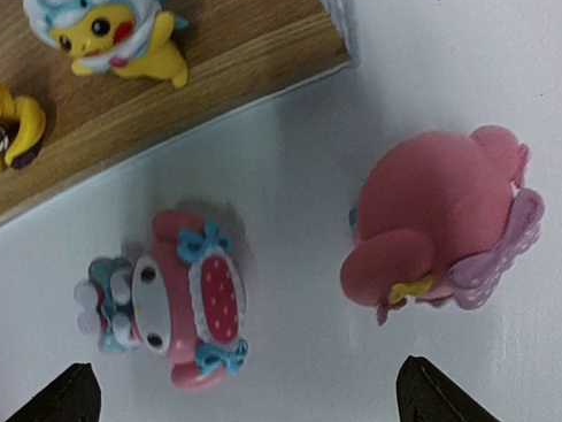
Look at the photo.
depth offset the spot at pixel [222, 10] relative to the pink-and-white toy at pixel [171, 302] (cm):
3.7
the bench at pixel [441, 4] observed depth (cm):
13.8
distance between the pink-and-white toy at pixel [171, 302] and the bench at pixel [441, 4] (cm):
15.0
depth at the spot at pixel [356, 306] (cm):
13.2
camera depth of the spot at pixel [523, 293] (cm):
12.1
